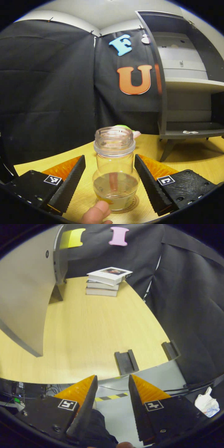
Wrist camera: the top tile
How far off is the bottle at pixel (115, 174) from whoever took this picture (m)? Relative to the camera, the bottle at pixel (115, 174) sits at a depth of 0.095 m.
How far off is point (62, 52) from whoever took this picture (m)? Relative to the camera, point (62, 52) sits at a depth of 0.694 m.
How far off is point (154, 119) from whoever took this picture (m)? Relative to the camera, point (154, 119) sits at a depth of 0.678 m.
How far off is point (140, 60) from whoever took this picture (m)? Relative to the camera, point (140, 60) sits at a depth of 0.738 m.
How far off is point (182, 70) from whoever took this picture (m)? Relative to the camera, point (182, 70) sits at a depth of 0.426 m.
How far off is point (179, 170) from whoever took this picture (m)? Relative to the camera, point (179, 170) sits at a depth of 0.217 m.
